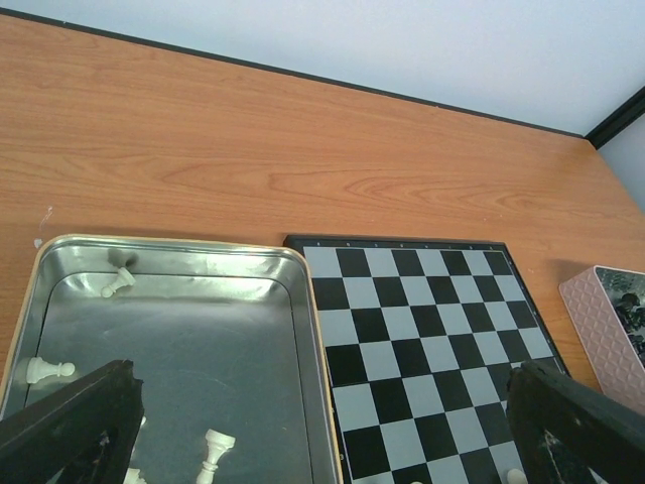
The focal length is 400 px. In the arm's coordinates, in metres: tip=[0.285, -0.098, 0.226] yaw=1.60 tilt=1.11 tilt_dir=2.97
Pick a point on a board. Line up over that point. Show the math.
Board: pixel (428, 322)
Going straight down, the gripper lands at: (209, 477)
Gap right in the picture ≈ 0.181 m
Gap up in the picture ≈ 0.134 m
Picture right, in the arm's axes = (cos(yaw), sin(yaw)) = (cos(1.60), sin(1.60)) = (-0.029, 1.000)
Picture up, in the arm's axes = (-sin(yaw), cos(yaw)) = (-1.000, -0.029)
Move = gap right × picture right + gap up × picture up = 0.181 × (-0.029, 1.000) + 0.134 × (-1.000, -0.029) = (-0.139, 0.177) m
Goal = tip + move = (0.285, -0.098) + (-0.139, 0.177) = (0.146, 0.079) m
Distance to move = √((-0.139)² + 0.177²) = 0.225 m
Lined up before moving (within 0.02 m)? 0.225 ≥ 0.02, so no
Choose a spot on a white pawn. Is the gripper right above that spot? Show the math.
White pawn: pixel (38, 368)
Going straight down, the gripper lands at: (209, 477)
Gap right in the picture ≈ -0.115 m
Gap up in the picture ≈ 0.054 m
Picture right, in the arm's axes = (cos(yaw), sin(yaw)) = (cos(1.60), sin(1.60)) = (-0.029, 1.000)
Picture up, in the arm's axes = (-sin(yaw), cos(yaw)) = (-1.000, -0.029)
Move = gap right × picture right + gap up × picture up = -0.115 × (-0.029, 1.000) + 0.054 × (-1.000, -0.029) = (-0.051, -0.117) m
Goal = tip + move = (0.285, -0.098) + (-0.051, -0.117) = (0.234, -0.215) m
Distance to move = √((-0.051)² + (-0.117)²) = 0.128 m
Lined up (within 0.02 m)? 0.128 ≥ 0.02, so no
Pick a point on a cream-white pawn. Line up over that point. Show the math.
Cream-white pawn: pixel (124, 279)
Going straight down, the gripper lands at: (209, 477)
Gap right in the picture ≈ -0.083 m
Gap up in the picture ≈ 0.124 m
Picture right, in the arm's axes = (cos(yaw), sin(yaw)) = (cos(1.60), sin(1.60)) = (-0.029, 1.000)
Picture up, in the arm's axes = (-sin(yaw), cos(yaw)) = (-1.000, -0.029)
Move = gap right × picture right + gap up × picture up = -0.083 × (-0.029, 1.000) + 0.124 × (-1.000, -0.029) = (-0.122, -0.087) m
Goal = tip + move = (0.285, -0.098) + (-0.122, -0.087) = (0.163, -0.185) m
Distance to move = √((-0.122)² + (-0.087)²) = 0.150 m
Lined up before moving (within 0.02 m)? 0.150 ≥ 0.02, so no
